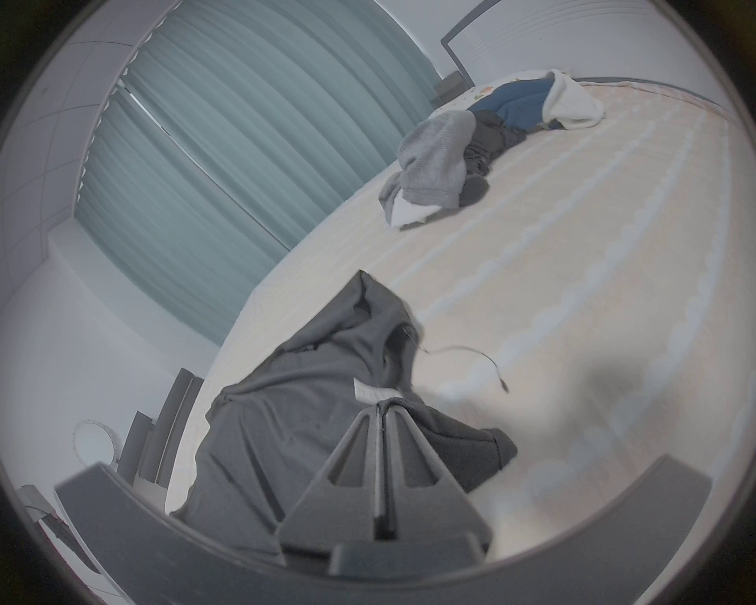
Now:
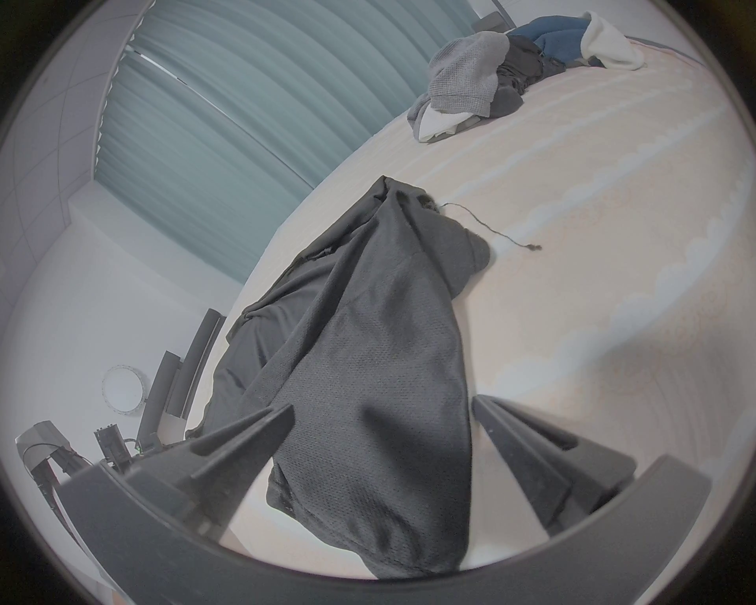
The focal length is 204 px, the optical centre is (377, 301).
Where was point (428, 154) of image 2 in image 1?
[401, 246]
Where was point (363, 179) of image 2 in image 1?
[339, 259]
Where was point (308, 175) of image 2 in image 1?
[282, 235]
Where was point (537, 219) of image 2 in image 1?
[508, 353]
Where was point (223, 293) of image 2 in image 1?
[197, 353]
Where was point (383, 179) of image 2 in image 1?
[360, 273]
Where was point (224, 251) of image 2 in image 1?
[198, 309]
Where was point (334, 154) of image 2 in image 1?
[307, 215]
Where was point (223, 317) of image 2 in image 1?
[197, 378]
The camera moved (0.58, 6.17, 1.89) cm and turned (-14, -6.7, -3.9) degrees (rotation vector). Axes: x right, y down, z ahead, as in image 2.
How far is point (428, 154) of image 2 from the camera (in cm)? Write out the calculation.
Match in image 1: (401, 246)
Lens distortion: too large to triangulate
Estimated depth ≈ 25.5 cm
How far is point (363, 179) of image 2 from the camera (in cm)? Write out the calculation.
Match in image 1: (339, 259)
Lens distortion: too large to triangulate
Estimated depth ≈ 41.3 cm
